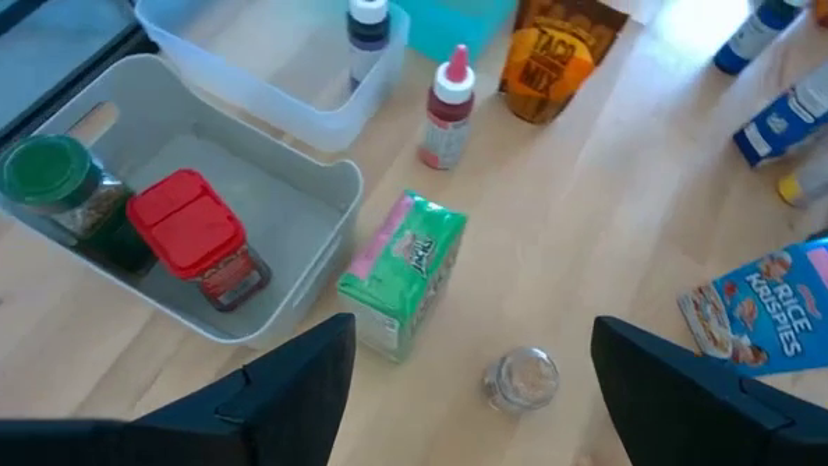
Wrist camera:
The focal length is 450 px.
Could you tell me the side and height adjustment to line the gripper up with the small round jar?
=> right: 1.9 inches / down: 4.5 inches
What is the forward (approach-axis) distance from the jaw tips to the small round jar?
=> 5.7 inches
The green box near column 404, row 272 — how far ahead of the fingertips along the approach axis?
=> 4.5 inches
